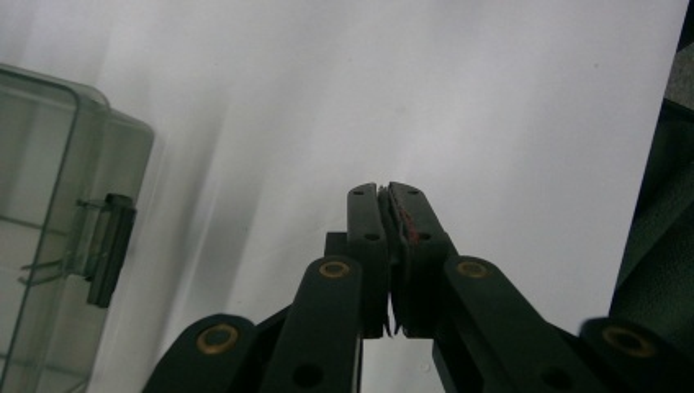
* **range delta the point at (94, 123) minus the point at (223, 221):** -4 cm
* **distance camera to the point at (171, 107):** 13 cm
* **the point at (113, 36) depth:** 13 cm
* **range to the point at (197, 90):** 13 cm
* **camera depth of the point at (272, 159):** 13 cm
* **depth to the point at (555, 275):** 14 cm
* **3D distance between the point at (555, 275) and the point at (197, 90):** 15 cm
